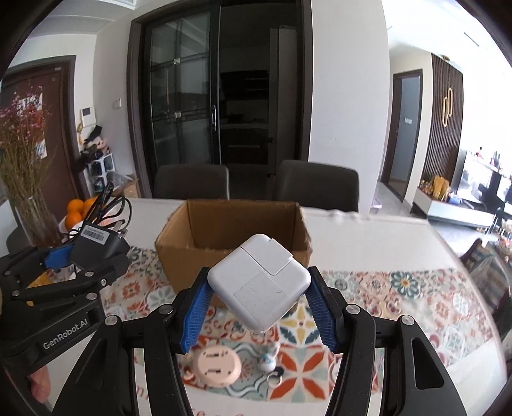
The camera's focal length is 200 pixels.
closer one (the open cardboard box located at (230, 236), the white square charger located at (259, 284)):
white square charger
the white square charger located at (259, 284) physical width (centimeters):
4
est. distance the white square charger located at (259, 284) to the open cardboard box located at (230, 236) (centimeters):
34
